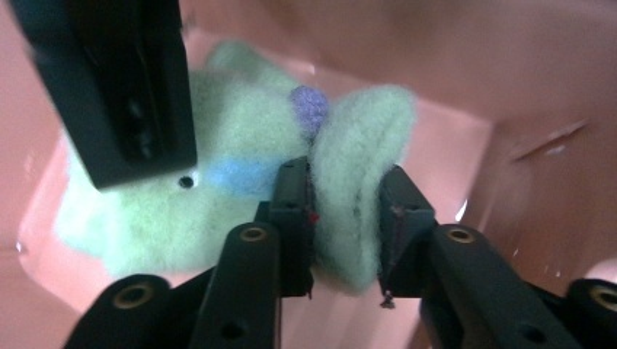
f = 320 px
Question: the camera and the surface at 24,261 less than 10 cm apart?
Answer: No.

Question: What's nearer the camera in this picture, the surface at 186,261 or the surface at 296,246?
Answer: The surface at 296,246.

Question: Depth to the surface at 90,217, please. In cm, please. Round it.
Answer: 10 cm.

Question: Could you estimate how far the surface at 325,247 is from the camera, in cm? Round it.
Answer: 9 cm.

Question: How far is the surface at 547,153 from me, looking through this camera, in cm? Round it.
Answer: 12 cm.

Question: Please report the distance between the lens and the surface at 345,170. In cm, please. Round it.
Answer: 9 cm.

